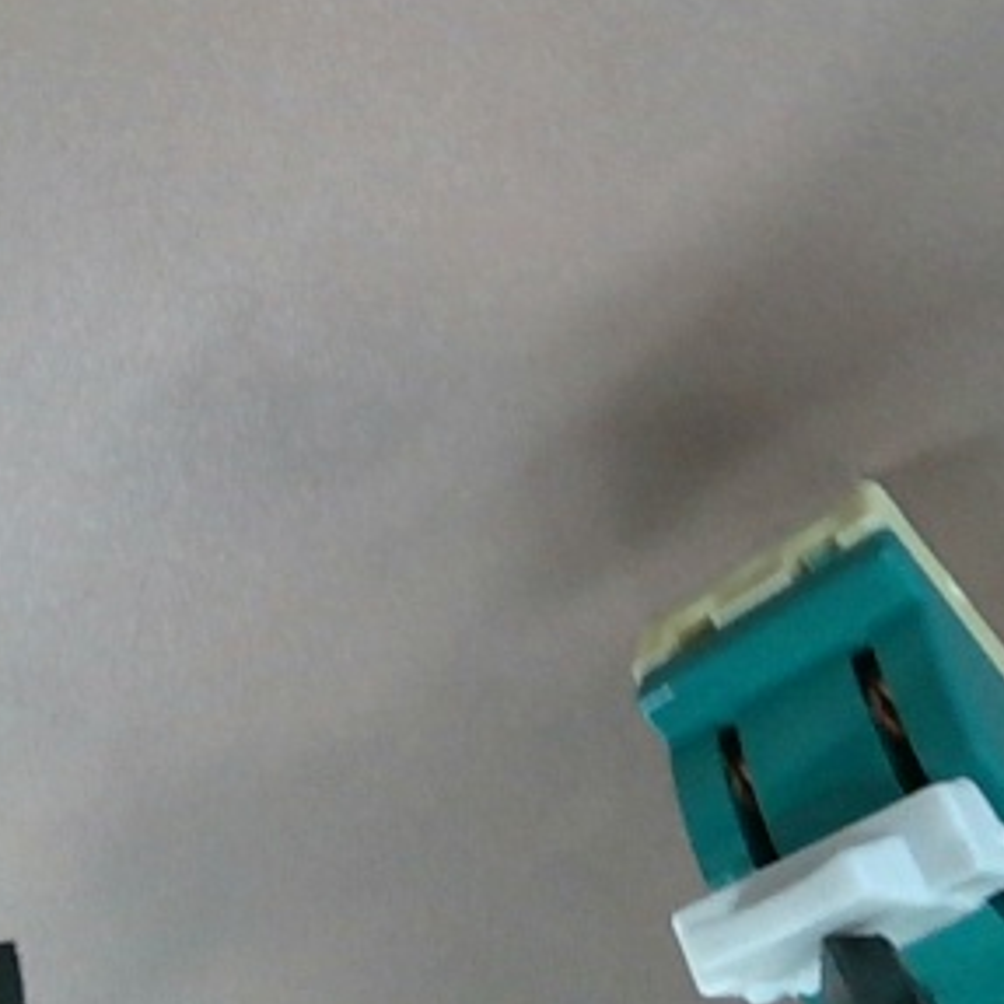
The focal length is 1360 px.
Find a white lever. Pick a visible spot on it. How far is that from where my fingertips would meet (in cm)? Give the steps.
Where the fingertips would meet: at (423, 960), depth ≈ 16.4 cm
White lever: at (855, 886), depth ≈ 15.6 cm
Ahead = object depth - fingertip depth = 15.6 - 16.4 = -0.8 cm
Right of the fingertips ≈ 5.1 cm
Down from the fingertips ≈ -1.1 cm
Total distance = √(ahead² + right² + down²) = √((-0.8)² + 5.1² + (-1.1)²) = 5.3 cm
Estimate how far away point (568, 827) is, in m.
0.23
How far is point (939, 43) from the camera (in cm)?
17.8
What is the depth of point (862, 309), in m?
0.19
